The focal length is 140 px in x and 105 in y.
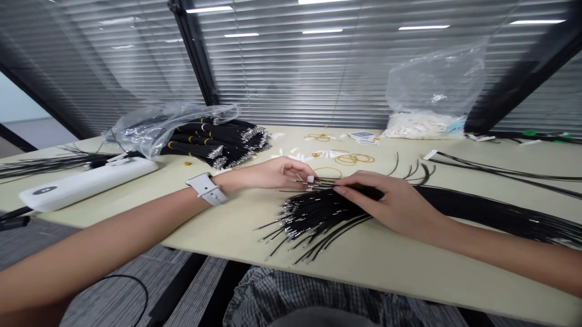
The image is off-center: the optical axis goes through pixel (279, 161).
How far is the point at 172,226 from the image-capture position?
0.537 feet

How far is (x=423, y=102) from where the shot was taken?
1.451ft

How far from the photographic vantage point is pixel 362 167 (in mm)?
303

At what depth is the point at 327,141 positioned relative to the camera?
1.431 ft

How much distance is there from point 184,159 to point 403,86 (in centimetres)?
64.3

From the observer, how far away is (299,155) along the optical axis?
0.344 m

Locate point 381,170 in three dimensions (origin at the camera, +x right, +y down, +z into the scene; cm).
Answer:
(20.6, 2.3, 29.0)

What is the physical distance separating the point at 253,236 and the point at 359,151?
13.64 inches

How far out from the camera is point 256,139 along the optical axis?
37.7cm

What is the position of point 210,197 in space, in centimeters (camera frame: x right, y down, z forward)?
(-8.2, 5.4, 16.9)

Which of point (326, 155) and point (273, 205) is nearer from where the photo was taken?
point (273, 205)

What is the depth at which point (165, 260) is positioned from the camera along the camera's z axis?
0.751 metres

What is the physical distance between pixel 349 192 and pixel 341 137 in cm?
34.6

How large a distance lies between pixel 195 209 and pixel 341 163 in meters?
0.286

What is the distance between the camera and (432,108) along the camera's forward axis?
42.4 cm

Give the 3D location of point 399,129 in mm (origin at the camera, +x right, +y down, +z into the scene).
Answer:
(378, -140, 451)

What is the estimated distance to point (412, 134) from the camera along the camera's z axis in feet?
1.438

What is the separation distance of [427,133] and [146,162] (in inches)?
28.70

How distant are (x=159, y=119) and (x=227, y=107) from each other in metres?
0.182
